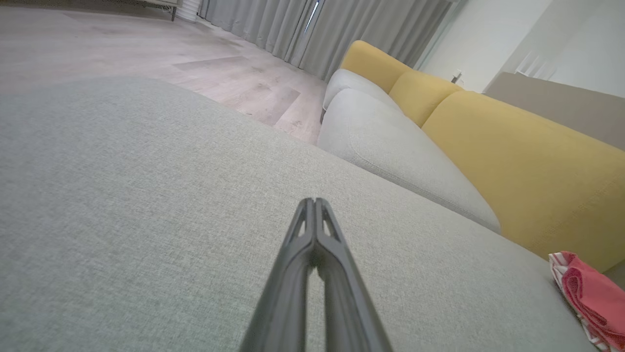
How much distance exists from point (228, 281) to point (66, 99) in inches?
10.75

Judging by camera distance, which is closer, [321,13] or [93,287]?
[93,287]

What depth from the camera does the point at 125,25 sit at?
5.355ft

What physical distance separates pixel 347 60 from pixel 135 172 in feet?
9.340

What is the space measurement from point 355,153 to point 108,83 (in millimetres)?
516

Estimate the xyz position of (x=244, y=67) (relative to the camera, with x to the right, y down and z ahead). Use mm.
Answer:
(-601, -1062, 2120)

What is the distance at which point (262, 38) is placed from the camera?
10.800 feet

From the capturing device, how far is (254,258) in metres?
0.183

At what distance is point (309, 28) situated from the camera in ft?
10.457

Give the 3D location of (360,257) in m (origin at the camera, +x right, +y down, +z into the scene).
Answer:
(0.047, 0.070, 0.233)

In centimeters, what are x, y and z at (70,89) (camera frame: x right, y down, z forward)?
(-28.4, -11.4, 26.5)

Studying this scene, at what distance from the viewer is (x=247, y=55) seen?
101.63 inches

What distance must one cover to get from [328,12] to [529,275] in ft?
11.939

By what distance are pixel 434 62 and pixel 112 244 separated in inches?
129.89

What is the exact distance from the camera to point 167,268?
152 millimetres

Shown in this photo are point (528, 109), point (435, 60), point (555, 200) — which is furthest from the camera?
point (435, 60)

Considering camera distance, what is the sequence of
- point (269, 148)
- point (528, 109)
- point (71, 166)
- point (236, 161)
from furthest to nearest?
1. point (528, 109)
2. point (269, 148)
3. point (236, 161)
4. point (71, 166)

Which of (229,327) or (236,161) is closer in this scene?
(229,327)

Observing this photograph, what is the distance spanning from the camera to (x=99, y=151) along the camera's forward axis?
202 millimetres

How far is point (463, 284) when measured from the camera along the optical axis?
0.270 meters

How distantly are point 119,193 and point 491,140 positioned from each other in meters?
1.212

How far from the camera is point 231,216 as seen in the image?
0.205 meters

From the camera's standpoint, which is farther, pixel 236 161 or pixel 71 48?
pixel 71 48
